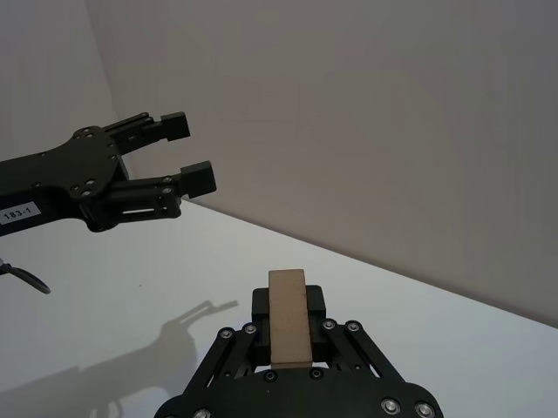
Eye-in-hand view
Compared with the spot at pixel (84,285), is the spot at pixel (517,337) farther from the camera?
nope
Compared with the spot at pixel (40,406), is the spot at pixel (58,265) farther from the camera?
yep
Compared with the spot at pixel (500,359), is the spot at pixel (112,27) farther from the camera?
yep
